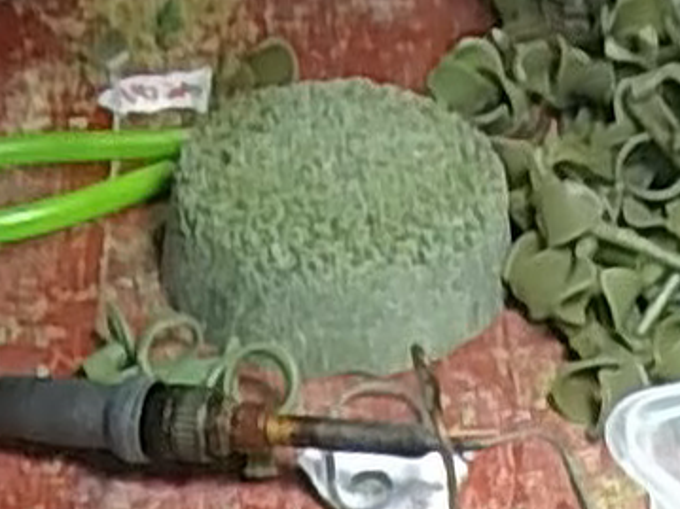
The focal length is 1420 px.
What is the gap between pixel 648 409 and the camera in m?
0.295

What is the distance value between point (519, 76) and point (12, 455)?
244 mm

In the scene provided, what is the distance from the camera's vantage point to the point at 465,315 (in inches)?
17.42

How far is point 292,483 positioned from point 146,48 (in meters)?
0.245

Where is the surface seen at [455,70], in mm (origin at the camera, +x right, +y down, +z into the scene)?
(43, -69, 530)

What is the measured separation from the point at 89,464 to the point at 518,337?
140mm

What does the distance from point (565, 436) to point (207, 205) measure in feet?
0.419

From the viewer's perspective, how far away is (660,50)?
509mm

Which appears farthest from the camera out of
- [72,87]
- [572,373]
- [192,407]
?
[72,87]

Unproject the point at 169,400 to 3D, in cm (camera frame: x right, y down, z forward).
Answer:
(-4.5, 3.9, 38.2)

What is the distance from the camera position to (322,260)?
418 millimetres

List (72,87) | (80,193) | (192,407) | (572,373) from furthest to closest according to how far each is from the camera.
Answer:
(72,87) > (80,193) > (572,373) > (192,407)

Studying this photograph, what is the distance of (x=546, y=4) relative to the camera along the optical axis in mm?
618

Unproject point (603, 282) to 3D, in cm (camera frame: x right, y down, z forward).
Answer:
(8.0, 0.9, 42.9)

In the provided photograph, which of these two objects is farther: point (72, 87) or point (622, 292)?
point (72, 87)

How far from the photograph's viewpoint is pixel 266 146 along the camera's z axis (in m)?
0.451

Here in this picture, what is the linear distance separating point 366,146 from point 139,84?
0.136 m

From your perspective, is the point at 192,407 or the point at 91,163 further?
the point at 91,163

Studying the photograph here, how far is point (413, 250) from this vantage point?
1.391 ft

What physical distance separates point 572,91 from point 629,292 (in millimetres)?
129

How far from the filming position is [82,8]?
0.603 meters

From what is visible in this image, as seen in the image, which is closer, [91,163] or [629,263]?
[629,263]

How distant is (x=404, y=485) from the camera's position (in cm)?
39.2
